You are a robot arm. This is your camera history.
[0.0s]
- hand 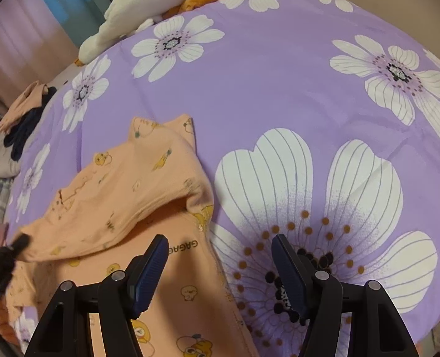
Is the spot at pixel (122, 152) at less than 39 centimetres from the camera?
Yes

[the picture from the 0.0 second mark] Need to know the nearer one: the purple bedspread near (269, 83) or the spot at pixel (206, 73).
The purple bedspread near (269, 83)

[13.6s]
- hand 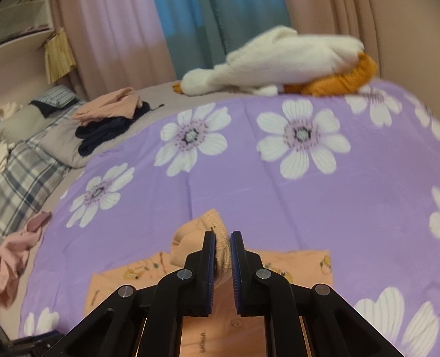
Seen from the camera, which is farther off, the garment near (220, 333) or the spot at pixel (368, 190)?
The spot at pixel (368, 190)

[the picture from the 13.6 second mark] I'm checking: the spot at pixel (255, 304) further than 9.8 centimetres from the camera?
No

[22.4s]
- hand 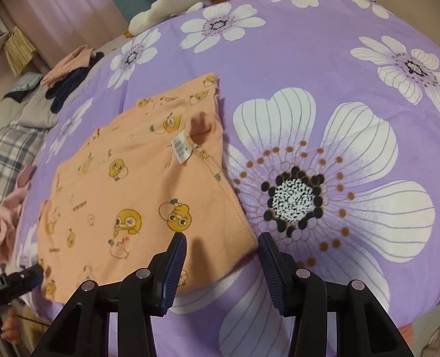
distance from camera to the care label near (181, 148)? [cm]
17.0 centimetres

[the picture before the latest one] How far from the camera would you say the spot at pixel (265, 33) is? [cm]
46.2 centimetres

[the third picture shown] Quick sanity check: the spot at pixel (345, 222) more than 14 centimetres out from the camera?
No

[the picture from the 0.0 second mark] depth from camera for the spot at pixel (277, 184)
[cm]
14.7 centimetres

